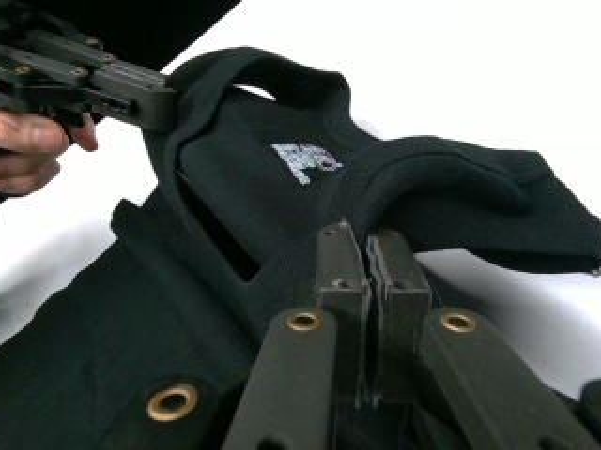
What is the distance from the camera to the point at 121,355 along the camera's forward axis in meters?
0.27

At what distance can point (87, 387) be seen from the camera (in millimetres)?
262

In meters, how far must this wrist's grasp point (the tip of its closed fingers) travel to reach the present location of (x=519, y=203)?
0.06

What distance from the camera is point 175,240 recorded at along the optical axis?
294 mm

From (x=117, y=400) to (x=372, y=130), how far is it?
0.24 m

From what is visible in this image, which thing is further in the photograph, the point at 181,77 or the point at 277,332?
the point at 181,77

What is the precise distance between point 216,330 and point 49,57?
0.18 meters

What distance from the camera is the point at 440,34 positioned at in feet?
1.03

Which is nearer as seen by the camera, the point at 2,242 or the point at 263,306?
the point at 263,306

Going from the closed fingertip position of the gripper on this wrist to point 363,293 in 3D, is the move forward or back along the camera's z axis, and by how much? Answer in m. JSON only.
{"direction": "back", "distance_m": 0.036}

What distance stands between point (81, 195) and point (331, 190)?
1.119 feet

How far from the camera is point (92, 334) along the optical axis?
286 millimetres

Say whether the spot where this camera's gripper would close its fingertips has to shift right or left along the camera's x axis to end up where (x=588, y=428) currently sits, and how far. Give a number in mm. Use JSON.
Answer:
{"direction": "right", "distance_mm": 25}

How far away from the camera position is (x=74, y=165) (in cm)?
46.3

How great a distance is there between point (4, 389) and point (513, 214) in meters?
0.34

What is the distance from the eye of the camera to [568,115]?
224 millimetres

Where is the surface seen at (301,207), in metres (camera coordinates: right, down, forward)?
(0.001, -0.007, 0.161)

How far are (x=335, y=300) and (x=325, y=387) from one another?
24 mm

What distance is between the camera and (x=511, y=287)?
182 millimetres

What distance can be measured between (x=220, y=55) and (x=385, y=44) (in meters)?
0.18

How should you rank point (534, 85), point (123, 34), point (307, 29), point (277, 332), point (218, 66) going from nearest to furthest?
point (277, 332), point (218, 66), point (534, 85), point (307, 29), point (123, 34)

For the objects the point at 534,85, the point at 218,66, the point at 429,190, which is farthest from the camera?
the point at 534,85

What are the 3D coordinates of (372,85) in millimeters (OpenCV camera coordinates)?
(56, -108, 314)

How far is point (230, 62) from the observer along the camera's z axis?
0.21 metres

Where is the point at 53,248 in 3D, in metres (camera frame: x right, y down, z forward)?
(-0.225, 0.021, 0.378)

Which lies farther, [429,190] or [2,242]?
[2,242]

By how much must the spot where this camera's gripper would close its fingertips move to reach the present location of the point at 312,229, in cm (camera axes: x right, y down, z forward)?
(-0.9, -0.5, 3.1)
